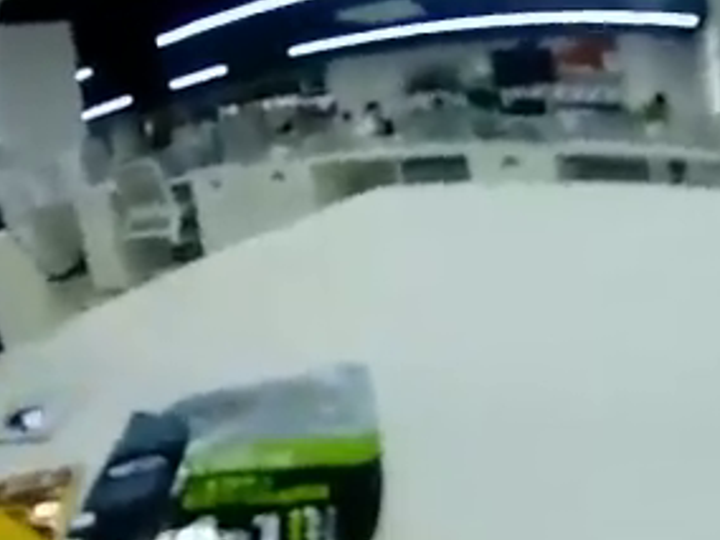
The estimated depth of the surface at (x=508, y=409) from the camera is 213 millimetres.
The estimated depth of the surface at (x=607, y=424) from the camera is 191 millimetres.
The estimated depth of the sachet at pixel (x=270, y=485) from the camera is 173 millimetres.
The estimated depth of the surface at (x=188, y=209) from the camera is 3241 millimetres.
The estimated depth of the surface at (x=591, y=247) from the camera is 466 millimetres.
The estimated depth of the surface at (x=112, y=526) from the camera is 155 millimetres.
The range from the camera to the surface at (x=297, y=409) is 227 millimetres.
